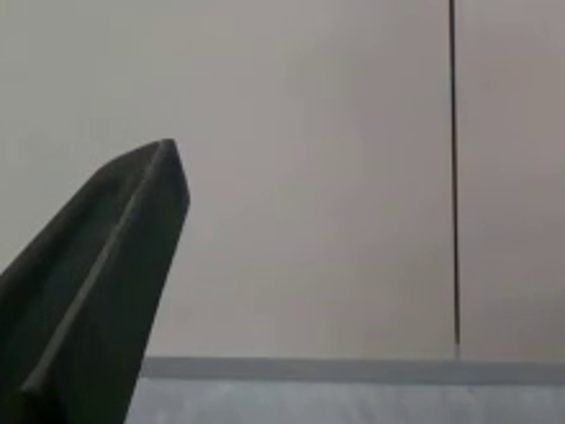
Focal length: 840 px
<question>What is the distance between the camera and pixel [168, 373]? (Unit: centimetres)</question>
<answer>Approximately 92.0 cm.</answer>
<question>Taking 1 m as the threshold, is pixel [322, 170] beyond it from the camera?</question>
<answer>no</answer>
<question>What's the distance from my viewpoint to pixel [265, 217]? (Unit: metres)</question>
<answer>Approximately 0.650 m.</answer>
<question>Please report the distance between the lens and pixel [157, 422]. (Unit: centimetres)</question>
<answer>89.1 cm or so.</answer>
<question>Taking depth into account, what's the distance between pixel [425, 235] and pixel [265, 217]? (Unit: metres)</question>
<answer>I get 0.123 m.</answer>
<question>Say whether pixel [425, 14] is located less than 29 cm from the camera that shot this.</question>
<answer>no</answer>
